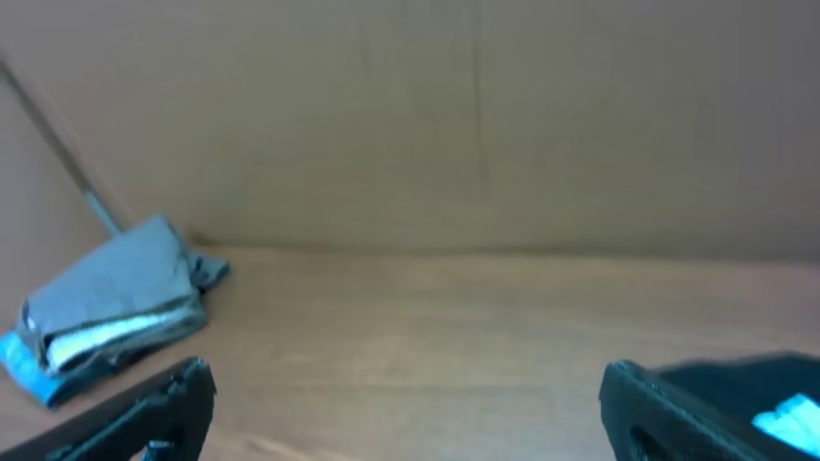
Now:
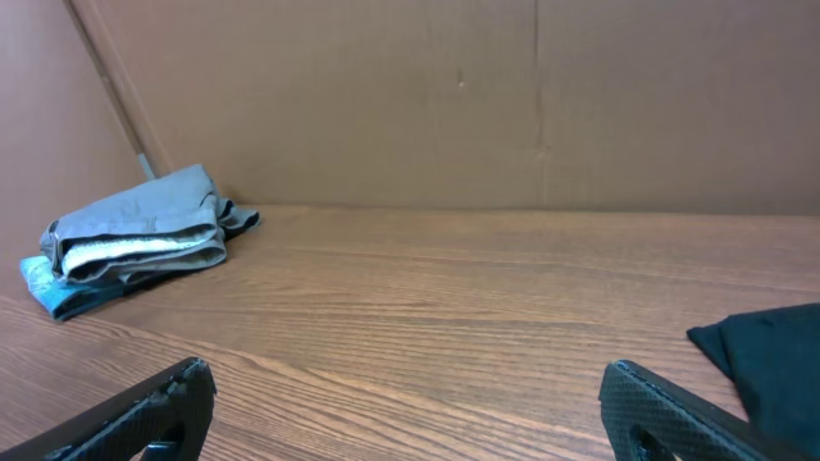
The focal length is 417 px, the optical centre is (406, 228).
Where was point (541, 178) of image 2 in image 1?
[489, 228]
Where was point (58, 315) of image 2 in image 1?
[51, 403]
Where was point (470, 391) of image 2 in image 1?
out of view
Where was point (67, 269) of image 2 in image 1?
[55, 363]
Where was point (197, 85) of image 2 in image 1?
[149, 139]
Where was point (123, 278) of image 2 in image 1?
[111, 360]
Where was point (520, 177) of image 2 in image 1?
[471, 227]
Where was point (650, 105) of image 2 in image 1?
[578, 174]
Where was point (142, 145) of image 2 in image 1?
[92, 188]
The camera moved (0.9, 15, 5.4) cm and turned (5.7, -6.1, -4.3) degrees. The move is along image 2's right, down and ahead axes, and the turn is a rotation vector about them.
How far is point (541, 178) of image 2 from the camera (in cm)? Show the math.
Match in image 1: (489, 228)
Lens distortion: small
With the camera's turn undone = (489, 228) rotated by (-5.7, 6.1, 4.3) degrees = (535, 278)
Shift in y = 278 - 178 = 100 px
Pixels from centre = 278 - 228 = 50 px
Depth = (focal length * move down - pixels from centre * move ahead) / shift = (417 * 15 - 50 * 5.4) / 100 = (6255 - 270) / 100 = 5985 / 100 = 59.9 cm
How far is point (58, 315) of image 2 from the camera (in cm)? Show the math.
Match in image 1: (51, 403)
Lens distortion: small
With the camera's turn undone = (51, 403) rotated by (-5.7, 6.1, 4.3) degrees = (96, 412)
Shift in y = 412 - 315 = 97 px
Pixels from centre = 412 - 228 = 184 px
Depth = (focal length * move down - pixels from centre * move ahead) / shift = (417 * 15 - 184 * 5.4) / 97 = (6255 - 993.6) / 97 = 5261.4 / 97 = 54.2 cm
